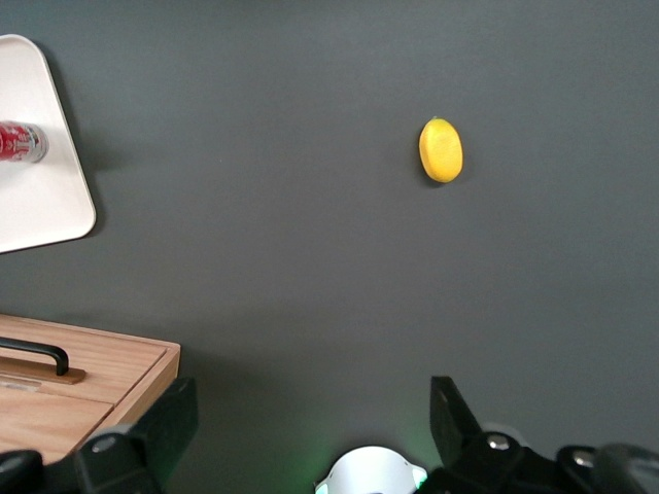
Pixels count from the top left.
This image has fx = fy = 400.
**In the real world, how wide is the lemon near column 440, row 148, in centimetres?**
5.2 cm

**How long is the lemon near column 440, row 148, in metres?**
0.085 m

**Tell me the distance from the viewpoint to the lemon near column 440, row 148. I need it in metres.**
0.512 m

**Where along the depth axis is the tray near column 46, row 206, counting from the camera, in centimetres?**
53.9 cm

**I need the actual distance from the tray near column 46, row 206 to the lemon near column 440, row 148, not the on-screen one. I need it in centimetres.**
53.7 cm

